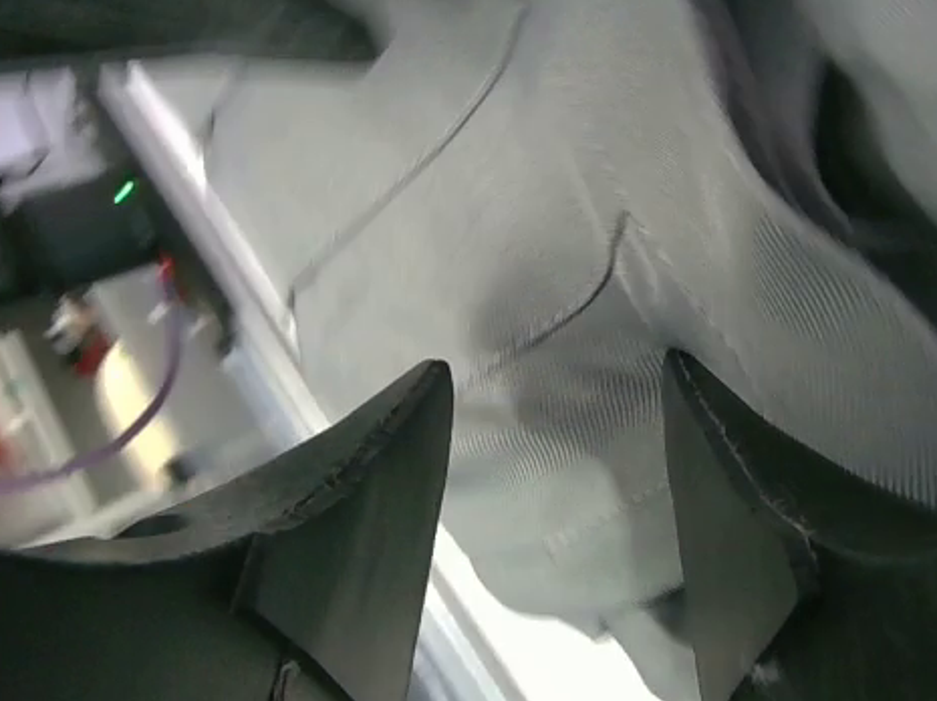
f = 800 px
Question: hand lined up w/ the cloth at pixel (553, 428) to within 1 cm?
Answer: no

